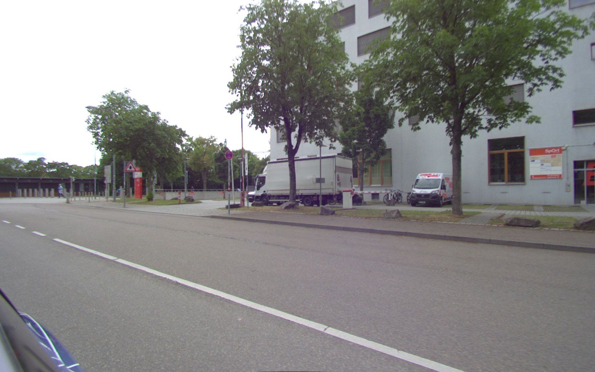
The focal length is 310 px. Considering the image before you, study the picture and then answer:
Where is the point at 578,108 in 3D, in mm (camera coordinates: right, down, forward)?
(19176, -5023, 20767)

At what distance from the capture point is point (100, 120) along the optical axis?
29894 mm

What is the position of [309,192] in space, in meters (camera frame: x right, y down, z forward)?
(1.17, 0.54, 21.91)

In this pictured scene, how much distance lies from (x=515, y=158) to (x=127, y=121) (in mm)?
33357

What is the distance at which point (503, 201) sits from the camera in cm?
2333

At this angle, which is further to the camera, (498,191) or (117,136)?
(117,136)

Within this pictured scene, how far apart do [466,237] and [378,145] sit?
19.6m

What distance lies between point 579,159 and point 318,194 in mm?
17581

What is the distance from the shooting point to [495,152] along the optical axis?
78.2 feet

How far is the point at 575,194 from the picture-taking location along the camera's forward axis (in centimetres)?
2081

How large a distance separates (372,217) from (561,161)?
17984 millimetres

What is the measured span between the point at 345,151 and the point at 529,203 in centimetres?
1404

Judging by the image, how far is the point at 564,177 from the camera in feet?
69.4

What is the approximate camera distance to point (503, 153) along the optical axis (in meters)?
23.5

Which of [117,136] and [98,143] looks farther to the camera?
[98,143]

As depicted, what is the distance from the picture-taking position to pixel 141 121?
2563 cm

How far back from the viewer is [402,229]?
9222 millimetres

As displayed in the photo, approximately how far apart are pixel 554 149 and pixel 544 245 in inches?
778

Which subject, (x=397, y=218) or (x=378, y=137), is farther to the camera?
(x=378, y=137)

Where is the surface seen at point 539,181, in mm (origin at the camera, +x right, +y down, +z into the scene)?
(17515, -240, 21989)

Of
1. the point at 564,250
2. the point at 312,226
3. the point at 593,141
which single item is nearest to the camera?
the point at 564,250

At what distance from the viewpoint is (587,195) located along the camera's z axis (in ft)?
79.4

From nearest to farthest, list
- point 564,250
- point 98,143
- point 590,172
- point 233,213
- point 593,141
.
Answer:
point 564,250 < point 233,213 < point 593,141 < point 590,172 < point 98,143
